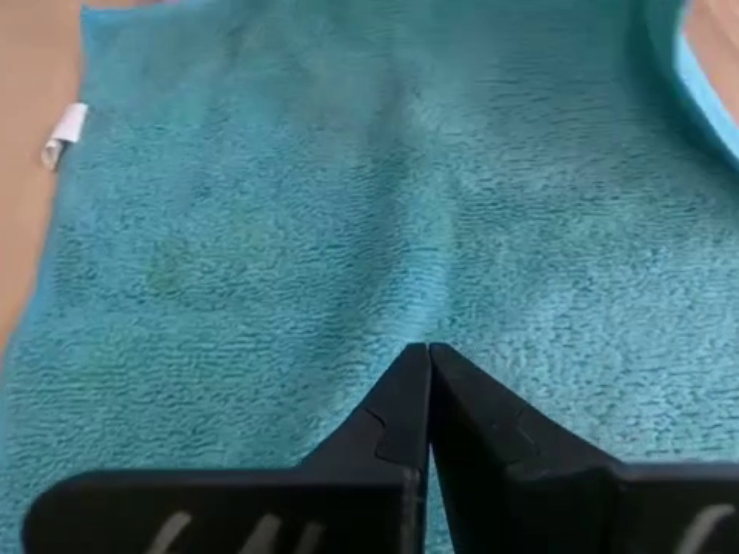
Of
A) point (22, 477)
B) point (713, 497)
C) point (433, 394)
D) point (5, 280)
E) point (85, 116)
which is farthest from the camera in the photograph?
point (85, 116)

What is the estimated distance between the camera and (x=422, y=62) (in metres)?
0.21

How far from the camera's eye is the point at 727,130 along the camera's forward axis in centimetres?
18.5

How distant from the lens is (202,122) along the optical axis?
0.650ft

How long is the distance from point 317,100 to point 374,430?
164mm

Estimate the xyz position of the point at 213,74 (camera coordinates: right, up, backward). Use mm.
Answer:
(-65, 85, -209)

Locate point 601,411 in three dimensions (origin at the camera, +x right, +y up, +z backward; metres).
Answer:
(0.069, -0.040, -0.147)

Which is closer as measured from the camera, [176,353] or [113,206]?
[176,353]

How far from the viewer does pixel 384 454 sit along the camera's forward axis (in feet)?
0.20

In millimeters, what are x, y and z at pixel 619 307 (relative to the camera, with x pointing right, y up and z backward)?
(82, -10, -161)

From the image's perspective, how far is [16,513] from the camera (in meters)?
0.14

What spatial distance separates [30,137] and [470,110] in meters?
0.17

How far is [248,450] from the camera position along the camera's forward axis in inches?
5.66

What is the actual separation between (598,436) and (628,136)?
115 millimetres

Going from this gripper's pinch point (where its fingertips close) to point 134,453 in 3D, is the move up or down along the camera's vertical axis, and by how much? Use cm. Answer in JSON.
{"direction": "down", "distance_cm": 3.2}

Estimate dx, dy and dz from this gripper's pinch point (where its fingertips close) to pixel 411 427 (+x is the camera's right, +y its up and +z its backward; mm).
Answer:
(-7, -1, 41)

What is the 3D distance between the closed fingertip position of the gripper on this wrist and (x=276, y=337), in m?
0.07

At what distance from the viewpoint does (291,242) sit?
17.4 cm

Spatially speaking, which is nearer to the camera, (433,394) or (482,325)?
(433,394)

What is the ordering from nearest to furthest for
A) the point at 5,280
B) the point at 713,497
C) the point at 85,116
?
1. the point at 713,497
2. the point at 5,280
3. the point at 85,116

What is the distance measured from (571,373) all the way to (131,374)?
0.14 m

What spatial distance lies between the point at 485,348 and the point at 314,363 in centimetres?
5.3

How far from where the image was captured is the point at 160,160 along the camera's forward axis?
0.624 feet

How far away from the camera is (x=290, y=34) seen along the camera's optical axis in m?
0.22

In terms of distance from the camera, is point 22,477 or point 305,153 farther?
point 305,153

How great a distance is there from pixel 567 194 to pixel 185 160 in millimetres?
142

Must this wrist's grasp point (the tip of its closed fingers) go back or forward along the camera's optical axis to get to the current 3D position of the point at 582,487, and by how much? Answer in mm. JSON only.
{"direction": "back", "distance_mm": 69}
